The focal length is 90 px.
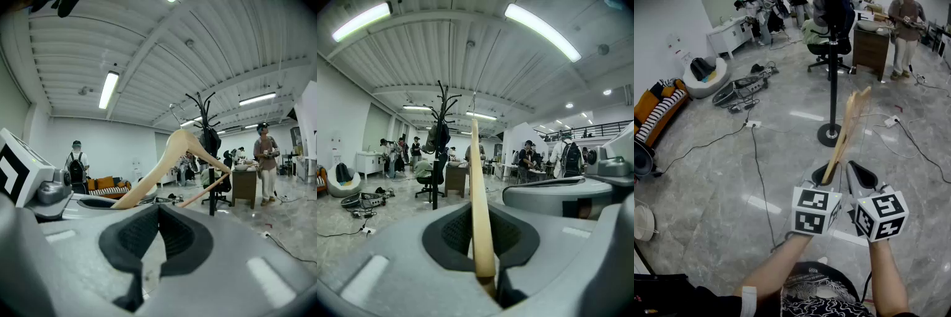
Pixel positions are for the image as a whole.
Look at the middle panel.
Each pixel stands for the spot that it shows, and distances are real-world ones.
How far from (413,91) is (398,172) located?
336.5 centimetres

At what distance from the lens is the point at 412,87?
6.565ft

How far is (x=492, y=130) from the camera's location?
522.4 centimetres

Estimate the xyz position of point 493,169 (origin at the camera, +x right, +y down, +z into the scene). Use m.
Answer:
(0.953, 0.589, 4.983)

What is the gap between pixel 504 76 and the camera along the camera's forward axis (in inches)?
68.06

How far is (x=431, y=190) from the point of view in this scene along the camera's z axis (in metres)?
2.108

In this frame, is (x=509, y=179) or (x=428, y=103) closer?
(x=428, y=103)

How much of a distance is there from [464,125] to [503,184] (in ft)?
12.643

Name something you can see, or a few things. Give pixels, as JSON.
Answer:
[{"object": "hanger", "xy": [477, 192]}]

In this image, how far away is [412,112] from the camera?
369.1 centimetres

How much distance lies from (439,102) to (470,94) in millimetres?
1484

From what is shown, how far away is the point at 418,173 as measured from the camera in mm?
1966

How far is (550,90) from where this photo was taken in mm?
1701

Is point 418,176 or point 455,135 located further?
point 455,135

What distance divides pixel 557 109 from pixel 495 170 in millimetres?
3858

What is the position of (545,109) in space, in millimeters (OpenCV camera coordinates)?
(2506, -1740, 2639)

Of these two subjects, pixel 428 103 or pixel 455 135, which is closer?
pixel 428 103

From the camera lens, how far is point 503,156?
16.481 ft
